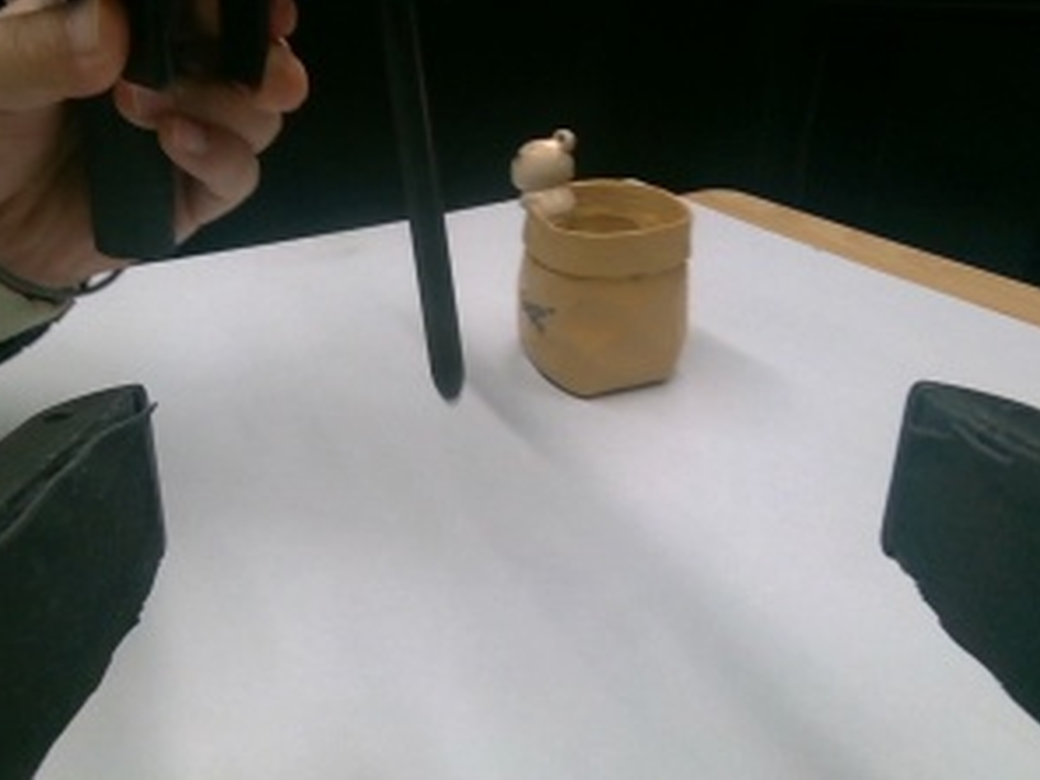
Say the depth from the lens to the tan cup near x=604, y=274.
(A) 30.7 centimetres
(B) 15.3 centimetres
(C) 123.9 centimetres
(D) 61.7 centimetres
(A) 30.7 centimetres

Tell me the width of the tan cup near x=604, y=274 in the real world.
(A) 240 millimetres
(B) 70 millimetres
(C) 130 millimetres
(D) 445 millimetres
(B) 70 millimetres

